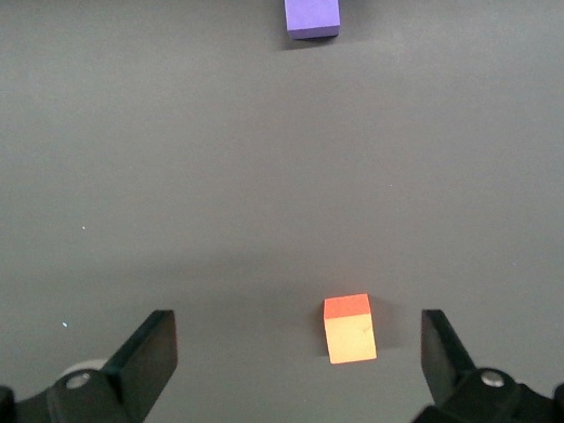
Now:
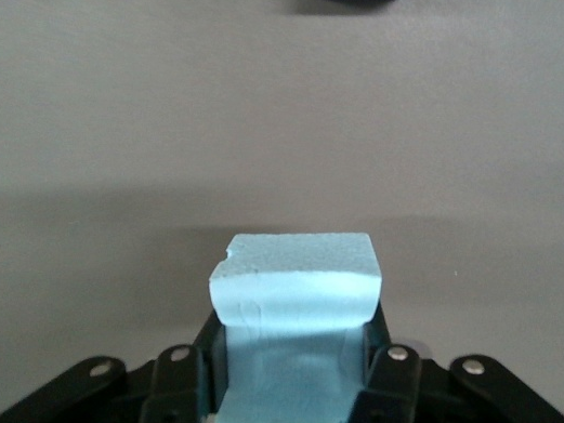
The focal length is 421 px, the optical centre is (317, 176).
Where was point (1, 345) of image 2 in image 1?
[148, 236]
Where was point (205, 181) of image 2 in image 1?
[245, 141]
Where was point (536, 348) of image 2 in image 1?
[448, 232]
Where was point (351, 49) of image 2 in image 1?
[315, 64]
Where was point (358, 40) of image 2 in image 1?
[318, 59]
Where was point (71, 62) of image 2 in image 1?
[177, 85]
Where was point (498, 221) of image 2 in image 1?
[411, 153]
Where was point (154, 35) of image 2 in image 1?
[215, 68]
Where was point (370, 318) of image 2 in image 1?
on the gripper
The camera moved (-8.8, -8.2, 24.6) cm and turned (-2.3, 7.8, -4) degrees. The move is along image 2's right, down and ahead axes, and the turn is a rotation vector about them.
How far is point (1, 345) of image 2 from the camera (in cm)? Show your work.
Same point in image 1: (148, 236)
Lens distortion: small
Without the rotation = (148, 236) rotated by (2.3, -7.8, 4) degrees = (75, 208)
Shift in y = 208 - 345 = -137 px
Pixels from centre = 208 - 176 = 32 px
Depth = (focal length × move down - pixels from centre × move ahead) / shift = (421 × (-8.2) - 32 × 24.6) / (-137) = (-3452.2 - 787.2) / (-137) = -4239.4 / (-137) = 30.9 cm
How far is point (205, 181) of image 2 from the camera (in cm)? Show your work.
Same point in image 1: (245, 141)
Lens distortion: small
Without the rotation = (245, 141) rotated by (2.3, -7.8, 4) degrees = (187, 115)
Shift in y = 115 - 181 = -66 px
Pixels from centre = 115 - 176 = -61 px
Depth = (focal length × move down - pixels from centre × move ahead) / shift = (421 × (-8.2) - (-61) × 24.6) / (-66) = (-3452.2 - (-1500.6)) / (-66) = -1951.6 / (-66) = 29.6 cm
